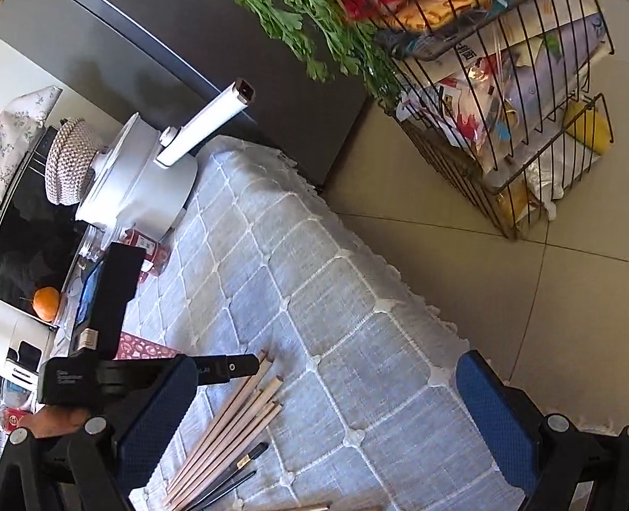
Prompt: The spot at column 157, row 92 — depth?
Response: 63.1 centimeters.

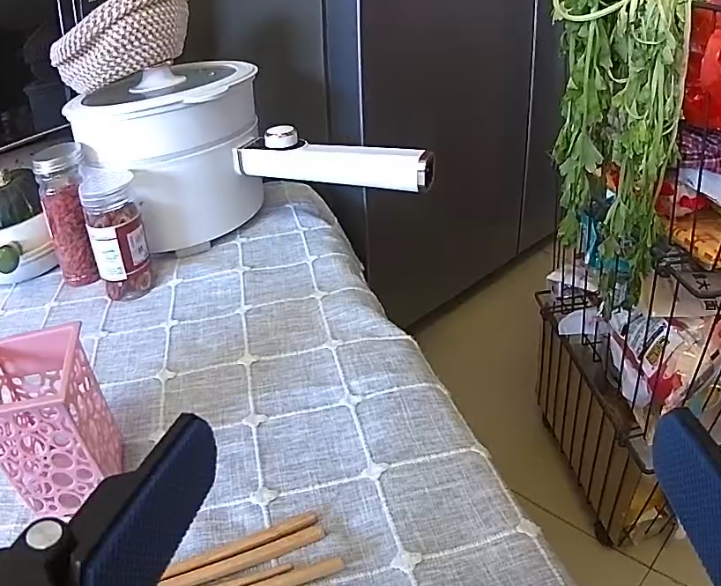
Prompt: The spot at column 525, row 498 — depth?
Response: 65.8 centimeters.

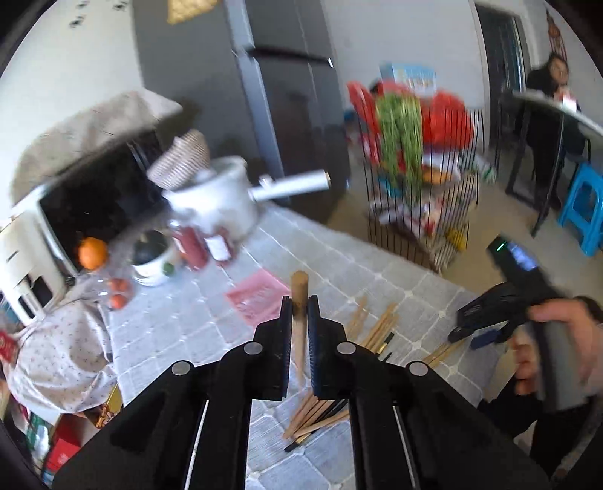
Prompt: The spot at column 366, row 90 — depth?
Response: 51.4 centimeters.

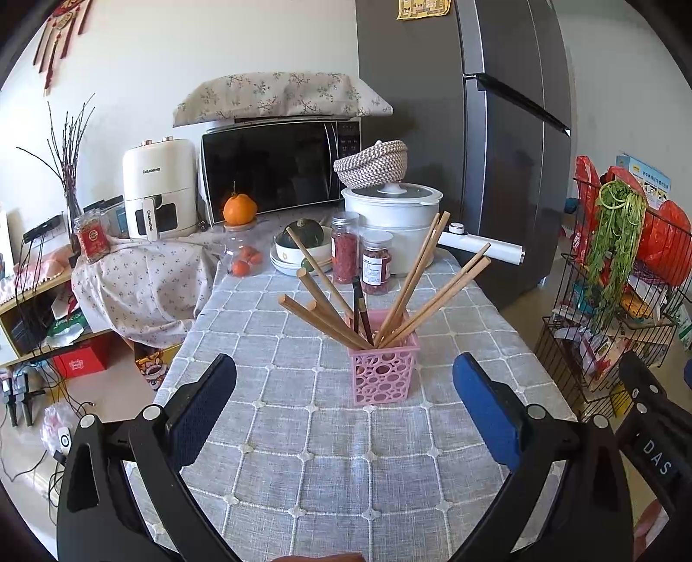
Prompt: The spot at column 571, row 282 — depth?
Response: 47.7 centimeters.

